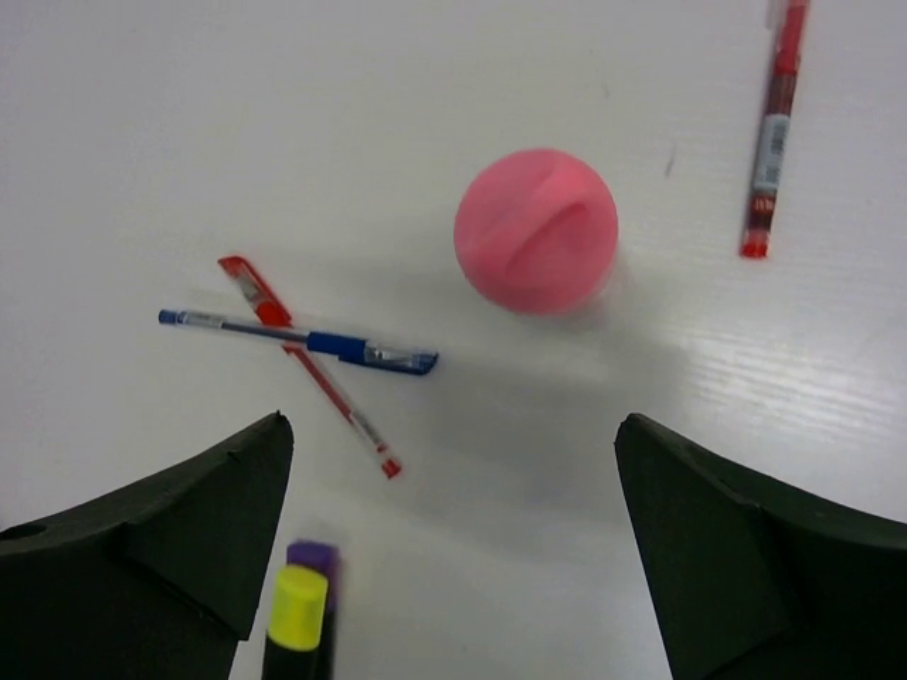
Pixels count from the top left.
Along the camera's viewing axis, the crossed pens seen at (x=284, y=335) is 283 mm out.
The distance from the fingertips to the lone red pen seen at (x=770, y=133) is 186 mm.
The lateral correction needed for the pink bottle seen at (x=536, y=231) is to the right.
